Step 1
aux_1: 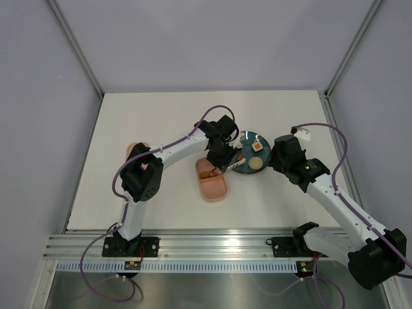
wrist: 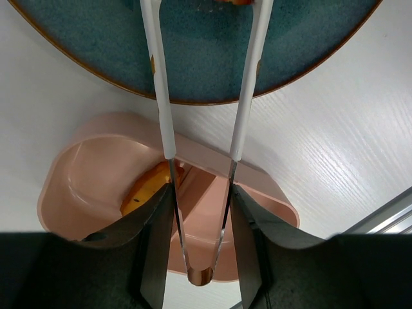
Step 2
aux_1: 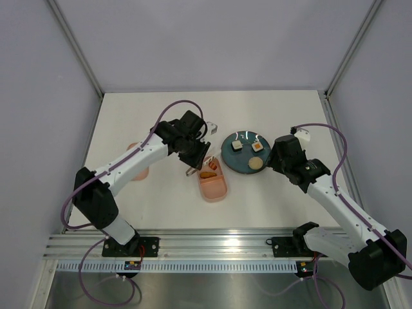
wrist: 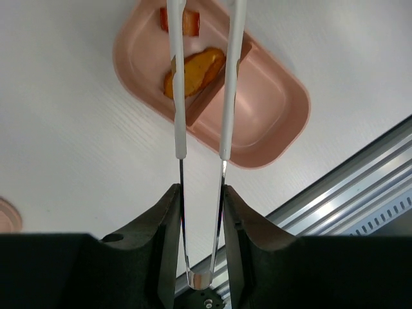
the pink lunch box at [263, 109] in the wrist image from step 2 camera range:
0.277 meters
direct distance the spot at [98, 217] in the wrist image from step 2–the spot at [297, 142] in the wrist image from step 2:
0.262 meters
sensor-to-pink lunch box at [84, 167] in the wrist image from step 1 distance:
0.189 meters
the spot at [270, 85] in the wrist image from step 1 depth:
0.152 meters
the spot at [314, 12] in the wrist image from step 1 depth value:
0.142 meters
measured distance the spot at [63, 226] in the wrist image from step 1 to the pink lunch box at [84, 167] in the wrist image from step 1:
0.044 meters
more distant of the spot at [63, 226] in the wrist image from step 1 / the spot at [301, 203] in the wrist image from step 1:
the spot at [301, 203] in the wrist image from step 1
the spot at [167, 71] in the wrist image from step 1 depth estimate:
0.144 meters
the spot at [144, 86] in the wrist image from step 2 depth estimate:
0.247 meters
